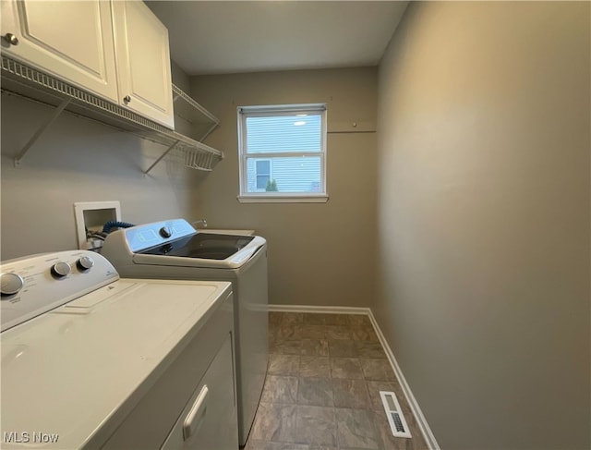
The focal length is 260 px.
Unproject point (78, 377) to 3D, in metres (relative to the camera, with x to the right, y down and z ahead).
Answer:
(-0.42, 0.30, 0.50)

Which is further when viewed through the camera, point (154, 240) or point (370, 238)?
point (370, 238)

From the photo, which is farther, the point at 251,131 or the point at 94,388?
the point at 251,131

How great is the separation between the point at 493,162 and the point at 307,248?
75.0 inches

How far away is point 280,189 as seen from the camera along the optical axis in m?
2.68

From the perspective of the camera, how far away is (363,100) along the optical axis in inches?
94.9

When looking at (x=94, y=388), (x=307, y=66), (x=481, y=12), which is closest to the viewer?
(x=94, y=388)

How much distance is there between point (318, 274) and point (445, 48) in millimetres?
2044

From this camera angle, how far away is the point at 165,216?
204 cm

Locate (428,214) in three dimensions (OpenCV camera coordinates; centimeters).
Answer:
(70, -5, 134)

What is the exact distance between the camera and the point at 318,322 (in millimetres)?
2523

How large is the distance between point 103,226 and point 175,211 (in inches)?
31.7

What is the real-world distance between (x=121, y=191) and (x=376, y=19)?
6.56 ft

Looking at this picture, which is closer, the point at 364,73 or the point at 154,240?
the point at 154,240

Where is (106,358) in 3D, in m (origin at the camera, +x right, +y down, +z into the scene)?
(-0.41, 0.29, 0.55)

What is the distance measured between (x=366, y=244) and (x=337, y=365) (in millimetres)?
1151

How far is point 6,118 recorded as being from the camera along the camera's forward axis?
95cm

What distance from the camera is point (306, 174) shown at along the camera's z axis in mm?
2646

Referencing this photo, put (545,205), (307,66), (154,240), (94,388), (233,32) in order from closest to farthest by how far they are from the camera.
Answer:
1. (94,388)
2. (545,205)
3. (154,240)
4. (233,32)
5. (307,66)

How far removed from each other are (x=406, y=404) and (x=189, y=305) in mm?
1479

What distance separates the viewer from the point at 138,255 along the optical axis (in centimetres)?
115

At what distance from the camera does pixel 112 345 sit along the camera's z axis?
0.60 m

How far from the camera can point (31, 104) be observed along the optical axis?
105cm
